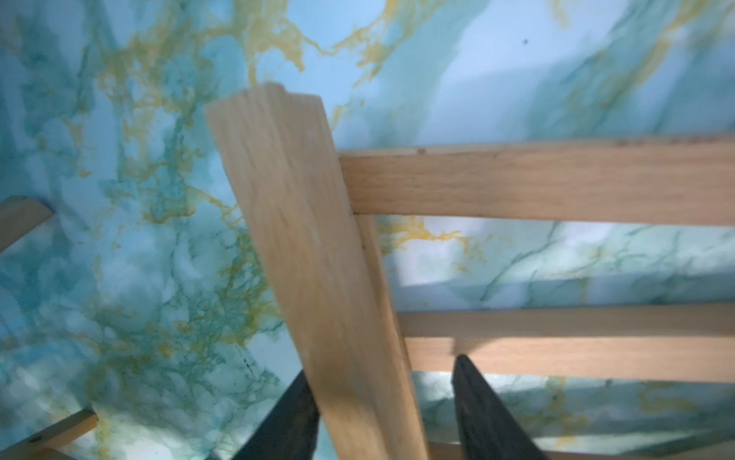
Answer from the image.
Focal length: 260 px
What's the distance to the spot at pixel (484, 89) from the camera position in cm? A rough figure will do. Write numbers in words.
nine centimetres
As seen in the photo, which lies farther from the camera: the spot at pixel (670, 133) or the spot at pixel (565, 286)?
the spot at pixel (565, 286)
Distance of the spot at pixel (484, 89) relative to the spot at pixel (670, 133) in cm? A rough figure will do. Write numbers in words.
six centimetres
Estimate depth: the spot at pixel (214, 309). Answer in cm. A rough figure will do. Write numbers in words.
fifteen centimetres
Which object, the spot at pixel (571, 257) or the spot at pixel (97, 190), has more distance to the camera?
the spot at pixel (97, 190)
If I'm looking through this camera, how far away is the spot at pixel (413, 67) in cm? A rough figure will do. Write numbers in words.
nine centimetres
